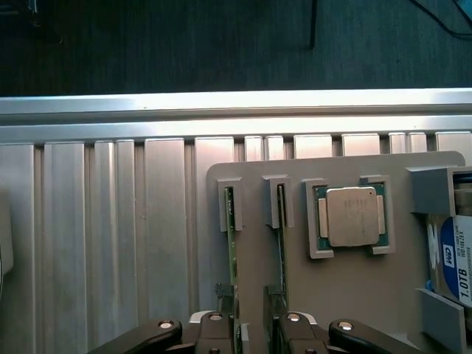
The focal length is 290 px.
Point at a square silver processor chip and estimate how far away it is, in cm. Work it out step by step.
Pixel: (351, 206)
Opposite edges: (351, 187), (354, 245)
Span in the image = sqrt((354 - 351)^2 + (245 - 187)^2) = 58 px
Real span ≈ 4.3 cm
Distance from the camera = focal length * real span / span in the image = 290 * 4.3 / 58 = 21.5 cm
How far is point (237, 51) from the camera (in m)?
1.10
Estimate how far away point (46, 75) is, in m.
1.06
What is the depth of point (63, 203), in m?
0.23
